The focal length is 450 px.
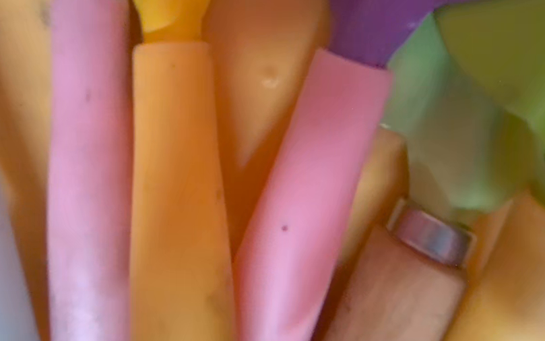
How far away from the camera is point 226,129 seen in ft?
0.38

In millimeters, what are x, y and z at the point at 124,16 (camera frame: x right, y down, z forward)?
(-31, -30, 90)

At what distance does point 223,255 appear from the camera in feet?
0.32

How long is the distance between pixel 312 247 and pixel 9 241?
0.245 ft

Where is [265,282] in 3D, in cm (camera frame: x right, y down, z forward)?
(-0.3, 2.4, 10.8)

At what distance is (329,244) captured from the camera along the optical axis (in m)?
0.11

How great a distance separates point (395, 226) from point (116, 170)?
0.221ft

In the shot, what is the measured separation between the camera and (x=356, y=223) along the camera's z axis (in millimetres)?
122

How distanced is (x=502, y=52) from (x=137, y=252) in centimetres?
8.2

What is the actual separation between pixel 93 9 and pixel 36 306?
0.10m

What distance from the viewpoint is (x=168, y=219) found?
3.60 inches

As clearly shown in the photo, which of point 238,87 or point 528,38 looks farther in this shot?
point 238,87

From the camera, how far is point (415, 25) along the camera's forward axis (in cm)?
9.5

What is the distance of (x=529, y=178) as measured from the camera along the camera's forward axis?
0.339ft

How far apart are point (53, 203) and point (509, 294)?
100 millimetres

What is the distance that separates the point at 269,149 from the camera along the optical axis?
11.8 centimetres

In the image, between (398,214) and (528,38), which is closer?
(528,38)

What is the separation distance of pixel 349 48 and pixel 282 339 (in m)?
0.06

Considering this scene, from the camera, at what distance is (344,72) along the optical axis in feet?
0.31

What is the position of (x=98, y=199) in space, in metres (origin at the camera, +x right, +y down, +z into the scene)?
(-0.040, 0.006, 0.098)

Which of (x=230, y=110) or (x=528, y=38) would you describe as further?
(x=230, y=110)
